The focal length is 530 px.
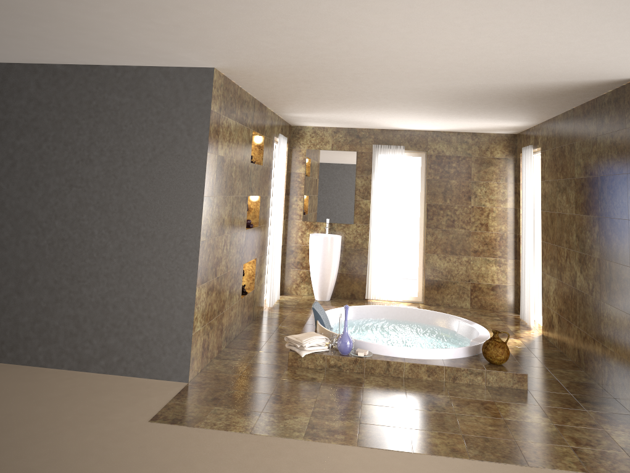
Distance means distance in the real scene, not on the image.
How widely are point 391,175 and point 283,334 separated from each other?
305cm

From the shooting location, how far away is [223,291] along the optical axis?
521 cm

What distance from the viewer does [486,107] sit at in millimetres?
5558

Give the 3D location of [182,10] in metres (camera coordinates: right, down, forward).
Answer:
(-0.76, -1.27, 2.85)

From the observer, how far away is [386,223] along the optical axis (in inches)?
314

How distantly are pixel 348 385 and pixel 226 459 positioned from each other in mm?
1481

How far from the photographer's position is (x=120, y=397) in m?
4.14

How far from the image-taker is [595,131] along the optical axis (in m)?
4.79

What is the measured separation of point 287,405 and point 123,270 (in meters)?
1.67

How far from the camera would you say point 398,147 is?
7850mm

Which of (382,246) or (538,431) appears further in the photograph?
(382,246)

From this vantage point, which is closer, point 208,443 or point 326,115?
point 208,443

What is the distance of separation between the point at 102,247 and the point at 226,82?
5.69 feet

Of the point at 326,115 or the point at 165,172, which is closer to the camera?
the point at 165,172

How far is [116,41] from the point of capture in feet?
11.8

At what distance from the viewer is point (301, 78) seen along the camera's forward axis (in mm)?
4554

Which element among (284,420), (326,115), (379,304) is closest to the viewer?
(284,420)

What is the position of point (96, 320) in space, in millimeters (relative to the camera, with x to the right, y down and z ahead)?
(-1759, 650, 4555)

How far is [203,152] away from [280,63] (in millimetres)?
976

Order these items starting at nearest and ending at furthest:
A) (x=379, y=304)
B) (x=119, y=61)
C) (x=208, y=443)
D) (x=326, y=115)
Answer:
(x=208, y=443) < (x=119, y=61) < (x=326, y=115) < (x=379, y=304)

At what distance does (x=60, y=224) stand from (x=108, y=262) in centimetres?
54

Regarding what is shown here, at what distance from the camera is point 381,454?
3.53 meters

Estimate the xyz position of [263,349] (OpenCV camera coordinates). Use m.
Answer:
(-0.49, 1.04, 5.47)
